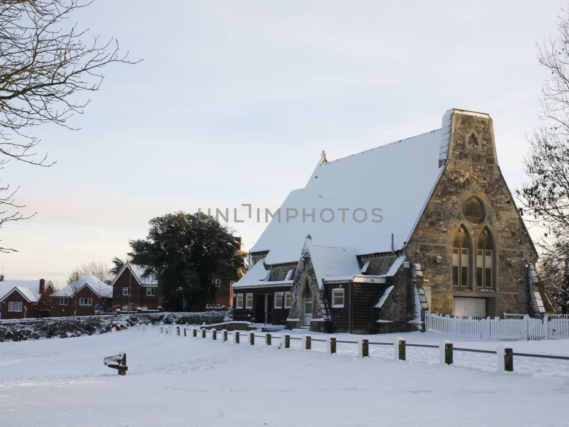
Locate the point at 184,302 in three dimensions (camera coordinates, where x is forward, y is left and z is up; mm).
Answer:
(65515, 10435, -9262)

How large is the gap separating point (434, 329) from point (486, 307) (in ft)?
20.8

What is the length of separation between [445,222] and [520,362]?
18.9 m

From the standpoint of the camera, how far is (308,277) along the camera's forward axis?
37928 millimetres

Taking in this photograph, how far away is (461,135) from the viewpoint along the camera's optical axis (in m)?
38.0

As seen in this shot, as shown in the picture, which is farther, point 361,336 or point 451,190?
point 451,190

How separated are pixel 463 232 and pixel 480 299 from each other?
14.1ft

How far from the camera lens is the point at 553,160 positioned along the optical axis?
24767 millimetres

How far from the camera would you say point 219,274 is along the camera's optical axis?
65.4 metres

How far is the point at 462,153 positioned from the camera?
125 ft

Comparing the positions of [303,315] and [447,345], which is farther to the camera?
[303,315]

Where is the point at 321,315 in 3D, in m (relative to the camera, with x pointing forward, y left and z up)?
(35.77, -2.10, -5.82)

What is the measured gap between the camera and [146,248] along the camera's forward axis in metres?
63.2

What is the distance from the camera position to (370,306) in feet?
115

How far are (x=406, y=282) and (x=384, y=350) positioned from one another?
39.0ft

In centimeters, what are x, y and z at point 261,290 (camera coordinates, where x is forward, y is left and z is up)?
(4658, 172, -570)

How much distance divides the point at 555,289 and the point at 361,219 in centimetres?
1555

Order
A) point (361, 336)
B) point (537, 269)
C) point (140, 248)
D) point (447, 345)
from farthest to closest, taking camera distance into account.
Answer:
1. point (140, 248)
2. point (537, 269)
3. point (361, 336)
4. point (447, 345)

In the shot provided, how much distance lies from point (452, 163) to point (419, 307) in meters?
8.99

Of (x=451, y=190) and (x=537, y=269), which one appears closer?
(x=451, y=190)

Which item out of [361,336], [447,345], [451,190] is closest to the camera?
[447,345]

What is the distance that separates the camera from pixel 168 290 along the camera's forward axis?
63.8 m

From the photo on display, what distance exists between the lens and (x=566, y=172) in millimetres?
24561
